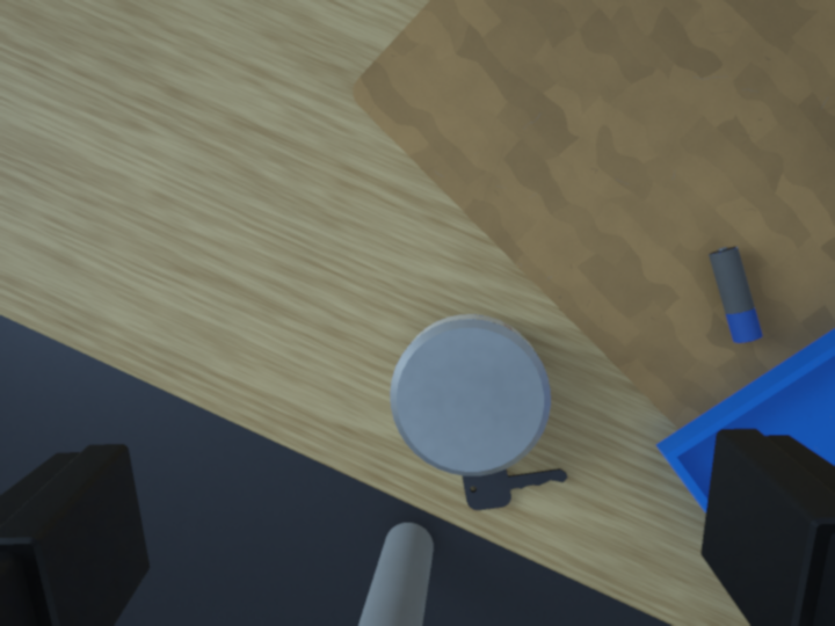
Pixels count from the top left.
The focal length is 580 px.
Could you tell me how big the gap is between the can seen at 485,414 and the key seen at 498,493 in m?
0.005 m
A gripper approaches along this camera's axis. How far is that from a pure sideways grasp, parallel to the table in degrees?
82 deg
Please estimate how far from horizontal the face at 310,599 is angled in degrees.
0 deg
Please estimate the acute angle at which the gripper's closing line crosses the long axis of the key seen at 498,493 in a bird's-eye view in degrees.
9 deg
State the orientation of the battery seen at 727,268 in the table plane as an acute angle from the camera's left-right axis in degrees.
72 deg
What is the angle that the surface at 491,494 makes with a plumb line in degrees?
90 deg
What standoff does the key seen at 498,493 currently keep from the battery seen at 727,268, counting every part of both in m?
0.117 m
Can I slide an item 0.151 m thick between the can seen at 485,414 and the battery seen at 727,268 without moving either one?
no
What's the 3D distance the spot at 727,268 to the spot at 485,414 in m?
0.148 m
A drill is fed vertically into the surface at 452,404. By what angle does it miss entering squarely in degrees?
0 deg
